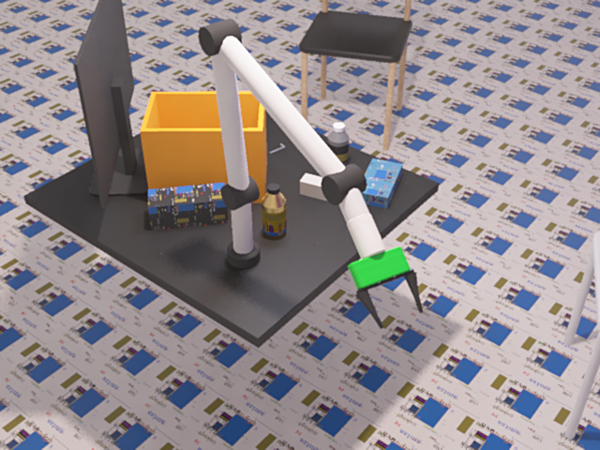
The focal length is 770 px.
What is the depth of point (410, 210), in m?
2.02
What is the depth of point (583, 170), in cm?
335.7
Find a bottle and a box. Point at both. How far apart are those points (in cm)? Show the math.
Bottle: pixel (274, 214), depth: about 185.5 cm
Box: pixel (311, 187), depth: about 202.8 cm
Gap across the image: about 11.9 cm
Depth gap = 202.8 - 185.5 = 17.3 cm
Distance = sqrt(gap across the image^2 + depth gap^2) = sqrt(11.9^2 + 17.3^2) = 21.0 cm
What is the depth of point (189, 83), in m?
3.98
